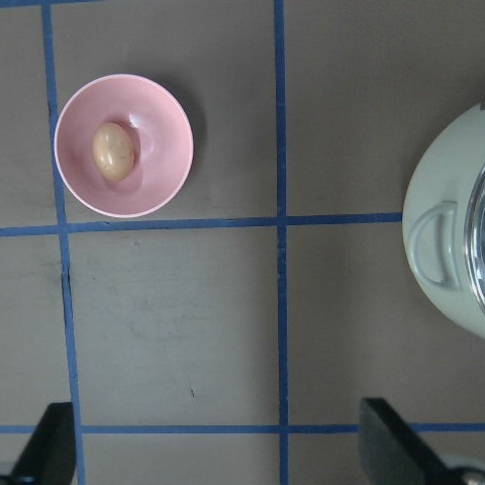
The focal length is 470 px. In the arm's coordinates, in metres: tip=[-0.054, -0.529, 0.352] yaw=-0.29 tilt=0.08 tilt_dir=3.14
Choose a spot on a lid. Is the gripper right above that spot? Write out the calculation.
Lid: at (482, 207)
Where the gripper would land: (212, 255)
Offset right in the image: about 0.206 m
Offset up in the image: about 0.057 m
Image right, in the arm's axes = (cos(yaw), sin(yaw)) = (cos(-0.29), sin(-0.29)) = (0.958, -0.286)
Image up, in the arm's axes = (-sin(yaw), cos(yaw)) = (0.286, 0.958)
Move = offset right * image right + offset up * image up = 0.206 * (0.958, -0.286) + 0.057 * (0.286, 0.958) = (0.214, -0.004) m
Target = tip + move = (-0.054, -0.529) + (0.214, -0.004) = (0.160, -0.533) m
Distance to move = sqrt(0.214^2 + (-0.004)^2) = 0.214 m
Lined up (within 0.02 m)? 0.214 >= 0.02, so no
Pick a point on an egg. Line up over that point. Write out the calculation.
Egg: at (111, 141)
Where the gripper would land: (212, 255)
Offset right in the image: about -0.100 m
Offset up in the image: about 0.121 m
Image right, in the arm's axes = (cos(yaw), sin(yaw)) = (cos(-0.29), sin(-0.29)) = (0.958, -0.286)
Image up, in the arm's axes = (-sin(yaw), cos(yaw)) = (0.286, 0.958)
Move = offset right * image right + offset up * image up = -0.100 * (0.958, -0.286) + 0.121 * (0.286, 0.958) = (-0.061, 0.145) m
Target = tip + move = (-0.054, -0.529) + (-0.061, 0.145) = (-0.115, -0.384) m
Distance to move = sqrt((-0.061)^2 + 0.145^2) = 0.157 m
Lined up to begin with (within 0.02 m)? 0.157 >= 0.02, so no
